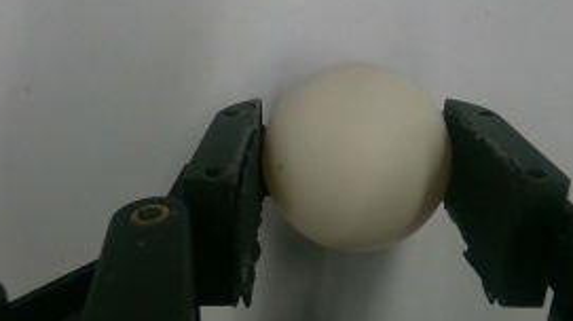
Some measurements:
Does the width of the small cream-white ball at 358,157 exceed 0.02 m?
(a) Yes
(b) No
(a)
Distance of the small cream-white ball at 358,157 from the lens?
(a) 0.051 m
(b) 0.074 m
(b)
